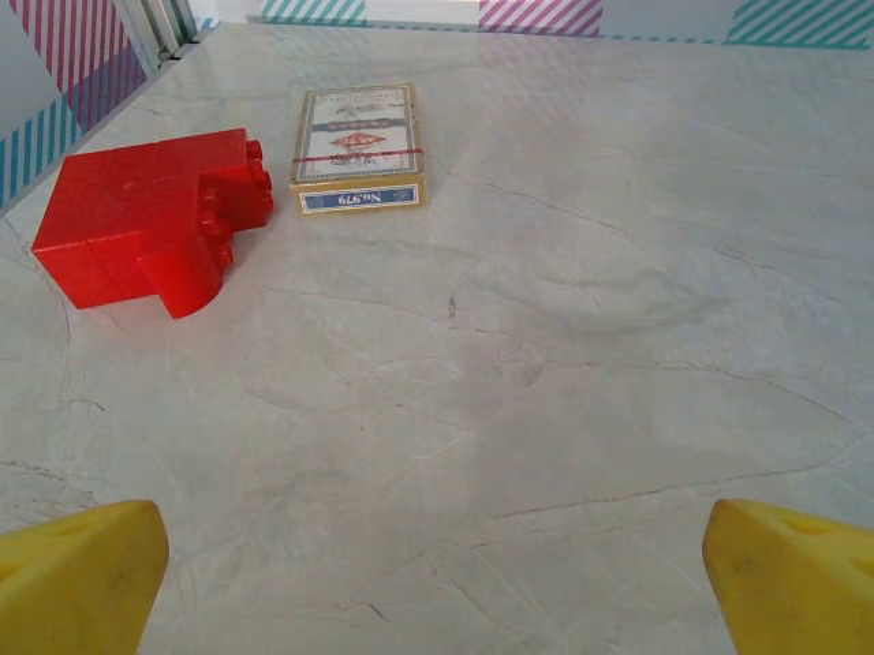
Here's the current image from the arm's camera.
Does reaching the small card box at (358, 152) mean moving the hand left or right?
Left
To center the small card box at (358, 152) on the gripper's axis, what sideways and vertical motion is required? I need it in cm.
3.3 centimetres to the left and 3.8 centimetres up
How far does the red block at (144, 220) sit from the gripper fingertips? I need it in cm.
About 16.6 centimetres
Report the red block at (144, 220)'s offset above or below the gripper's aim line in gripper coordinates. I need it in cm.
2.2 centimetres up
